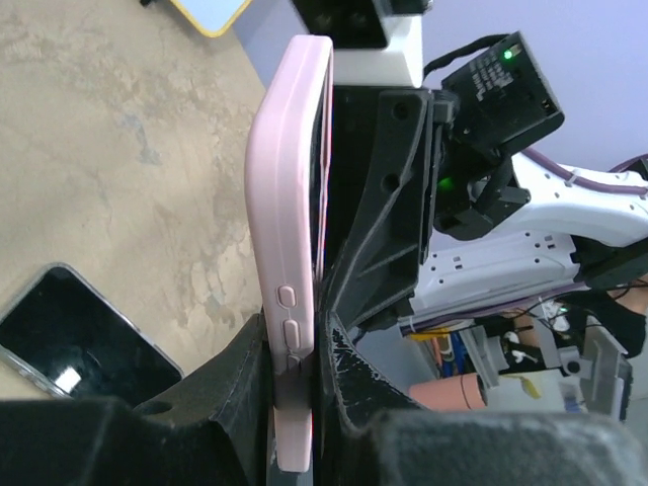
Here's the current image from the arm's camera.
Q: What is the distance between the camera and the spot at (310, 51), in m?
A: About 0.105 metres.
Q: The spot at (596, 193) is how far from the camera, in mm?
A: Estimated at 398 millimetres.
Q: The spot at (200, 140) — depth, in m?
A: Estimated at 0.528 metres.
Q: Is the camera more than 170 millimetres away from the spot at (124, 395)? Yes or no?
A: yes
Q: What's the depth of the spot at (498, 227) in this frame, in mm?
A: Its depth is about 375 millimetres.
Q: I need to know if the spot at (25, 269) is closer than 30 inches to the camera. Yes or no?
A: yes
